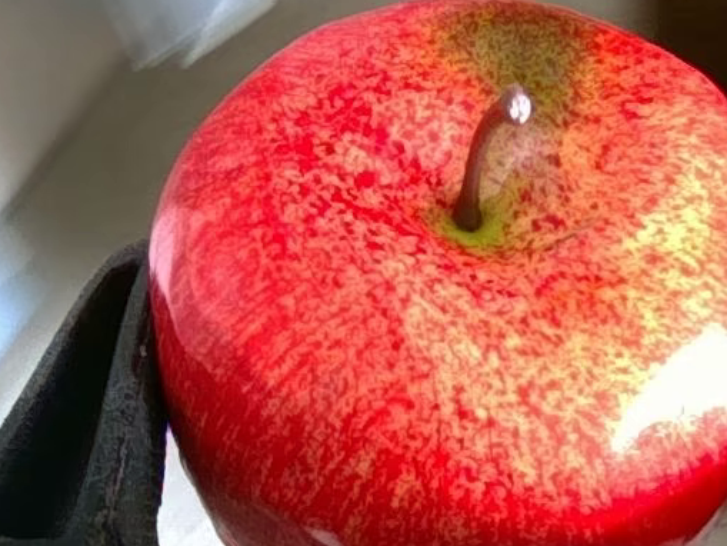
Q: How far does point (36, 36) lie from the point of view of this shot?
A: The range from the camera to point (36, 36) is 3.7 ft.
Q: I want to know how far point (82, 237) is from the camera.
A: The z-distance from the camera to point (82, 237) is 4.1 ft.
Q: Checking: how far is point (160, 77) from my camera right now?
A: The camera is separated from point (160, 77) by 4.6 ft.
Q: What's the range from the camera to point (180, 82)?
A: Seen from the camera, point (180, 82) lies at a depth of 4.6 ft.
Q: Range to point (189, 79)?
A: The camera sees point (189, 79) at a depth of 4.6 ft.
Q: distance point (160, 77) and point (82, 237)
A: The distance from point (160, 77) to point (82, 237) is 1.0 ft.
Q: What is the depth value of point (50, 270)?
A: Along the camera's viewing axis, point (50, 270) is 4.0 ft out.
